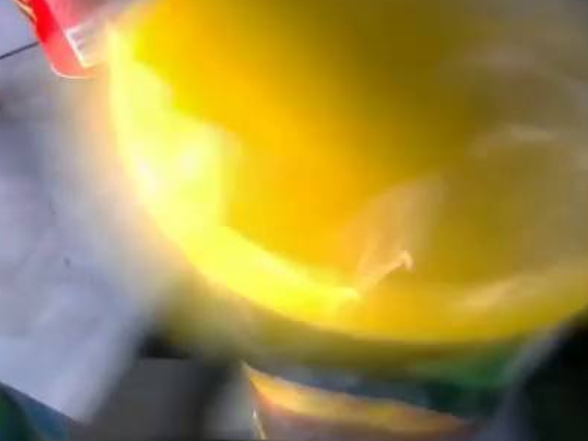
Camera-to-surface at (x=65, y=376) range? approximately 0.264 meters
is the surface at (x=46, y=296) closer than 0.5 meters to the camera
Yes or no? yes
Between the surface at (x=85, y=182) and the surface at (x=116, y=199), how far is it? approximately 0.031 meters
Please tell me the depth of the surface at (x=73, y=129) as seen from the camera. approximately 0.384 meters
